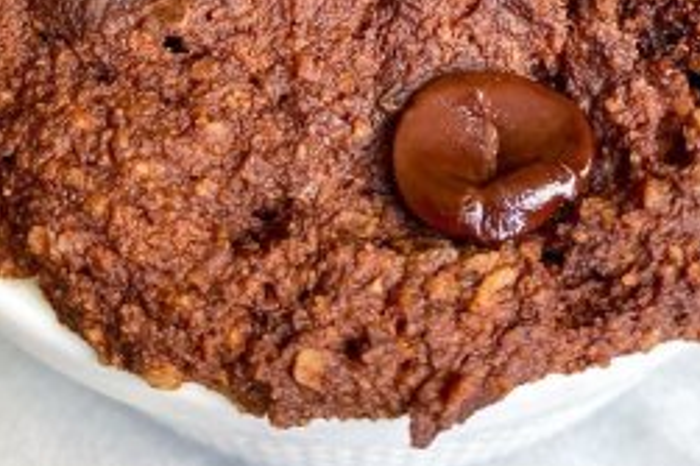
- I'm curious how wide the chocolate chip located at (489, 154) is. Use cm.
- Roughly 1.4 cm.
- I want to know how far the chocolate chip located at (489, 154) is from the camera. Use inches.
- About 8.5 in from the camera.
